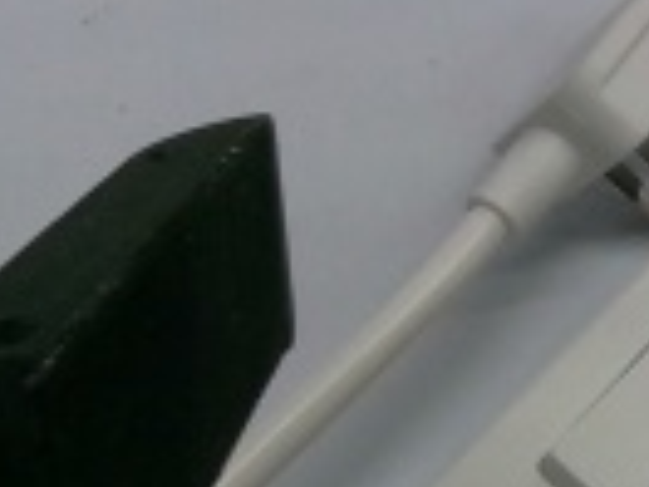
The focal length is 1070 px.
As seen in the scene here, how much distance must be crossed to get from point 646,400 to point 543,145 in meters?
0.047

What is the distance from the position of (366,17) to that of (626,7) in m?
0.067

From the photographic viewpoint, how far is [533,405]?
14.8 cm

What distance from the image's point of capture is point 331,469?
0.175m

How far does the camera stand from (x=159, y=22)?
226mm

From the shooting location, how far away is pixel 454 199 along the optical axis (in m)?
0.196

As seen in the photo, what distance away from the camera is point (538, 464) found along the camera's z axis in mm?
144

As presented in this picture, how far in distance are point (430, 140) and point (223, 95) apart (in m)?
0.041

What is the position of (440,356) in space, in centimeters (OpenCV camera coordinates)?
(2.0, 1.9, 18.2)

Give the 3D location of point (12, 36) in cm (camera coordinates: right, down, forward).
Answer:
(-5.9, -4.1, 22.7)

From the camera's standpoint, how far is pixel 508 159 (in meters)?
0.172

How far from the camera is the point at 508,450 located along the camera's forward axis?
14.5 centimetres

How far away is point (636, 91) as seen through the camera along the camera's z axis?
0.164 meters

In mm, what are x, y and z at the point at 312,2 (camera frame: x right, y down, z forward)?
(-2, -50, 225)

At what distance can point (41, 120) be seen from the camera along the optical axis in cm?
21.5
